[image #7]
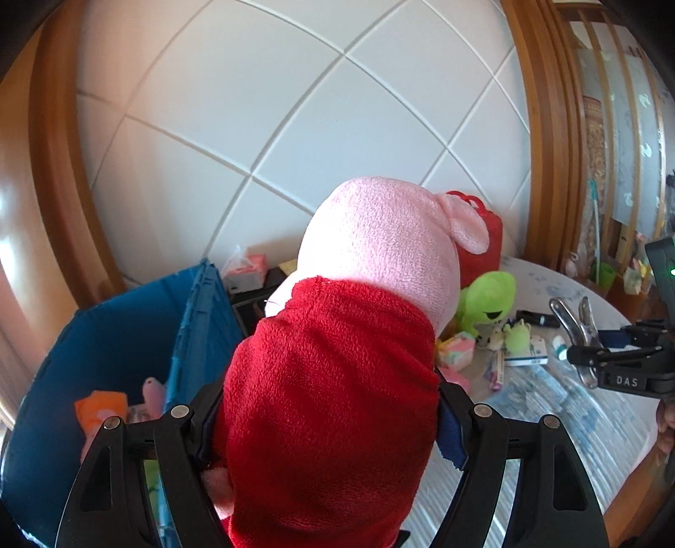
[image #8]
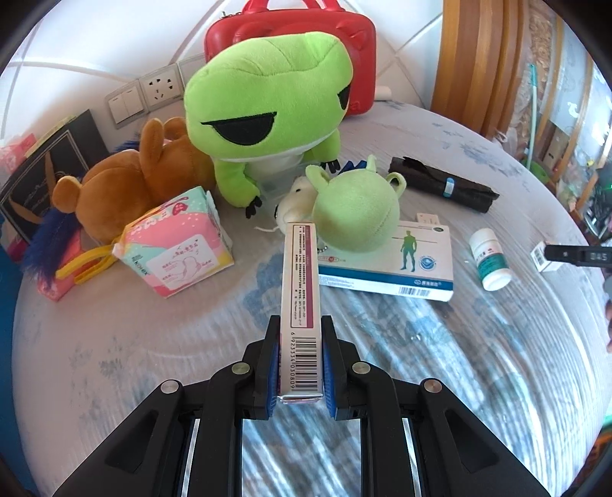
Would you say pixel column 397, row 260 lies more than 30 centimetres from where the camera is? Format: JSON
{"answer": false}

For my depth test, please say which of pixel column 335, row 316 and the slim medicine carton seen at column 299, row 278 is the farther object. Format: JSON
{"answer": "pixel column 335, row 316"}

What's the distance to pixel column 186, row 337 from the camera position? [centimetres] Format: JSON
{"answer_cm": 18.1}

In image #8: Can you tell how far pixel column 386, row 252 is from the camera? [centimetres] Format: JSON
{"answer_cm": 18.5}

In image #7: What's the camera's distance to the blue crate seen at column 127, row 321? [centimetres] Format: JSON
{"answer_cm": 47.0}

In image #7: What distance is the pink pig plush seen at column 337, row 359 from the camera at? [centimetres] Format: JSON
{"answer_cm": 7.6}

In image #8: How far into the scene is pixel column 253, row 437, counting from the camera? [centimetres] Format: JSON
{"answer_cm": 13.4}

